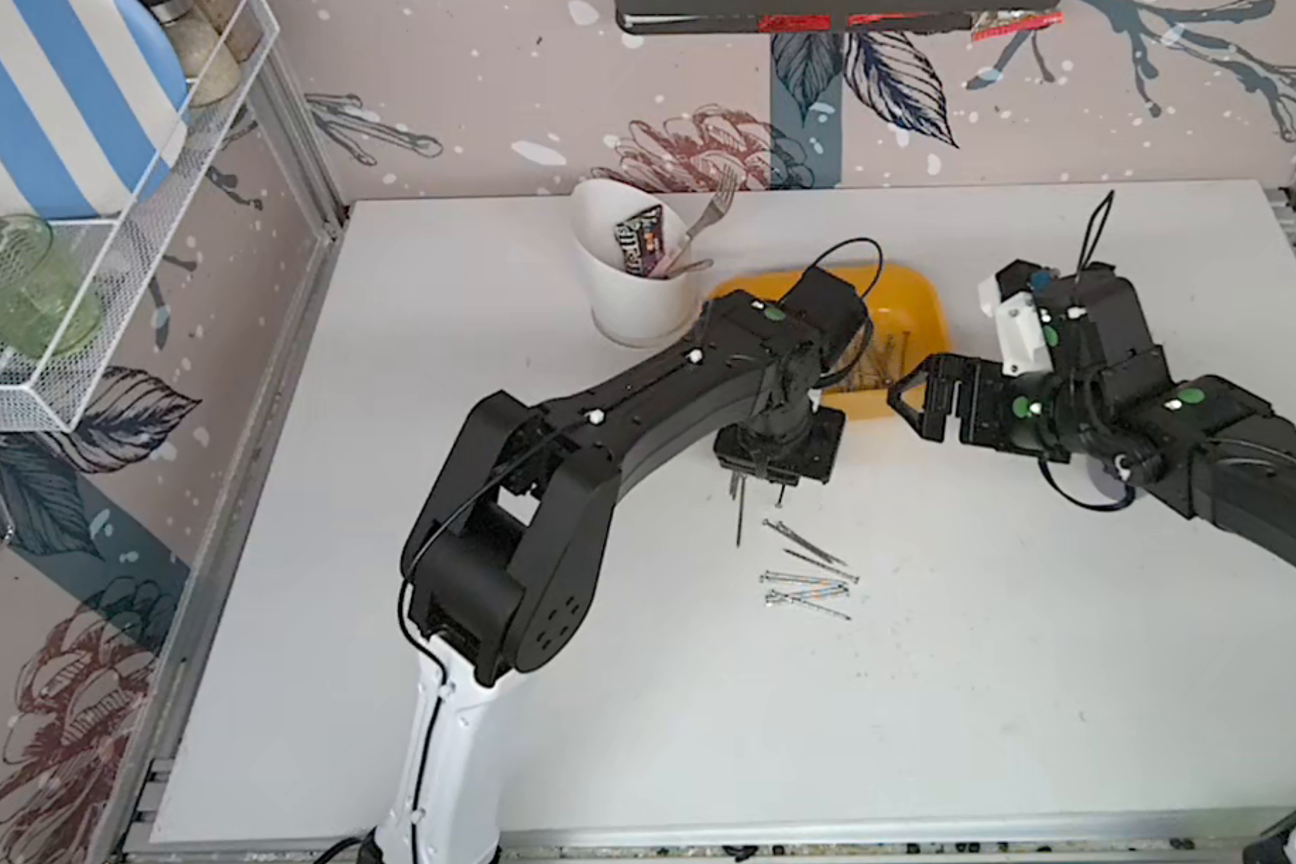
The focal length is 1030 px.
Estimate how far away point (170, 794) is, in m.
0.831
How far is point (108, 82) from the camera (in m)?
0.782
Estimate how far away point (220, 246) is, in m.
1.068
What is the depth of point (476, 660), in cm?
55.6
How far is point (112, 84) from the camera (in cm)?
78.3
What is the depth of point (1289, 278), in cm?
117.8
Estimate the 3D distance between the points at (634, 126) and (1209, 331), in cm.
68.9
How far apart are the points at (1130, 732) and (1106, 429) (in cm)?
34.8
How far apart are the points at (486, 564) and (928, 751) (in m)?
0.464
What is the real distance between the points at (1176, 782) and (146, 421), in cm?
94.5
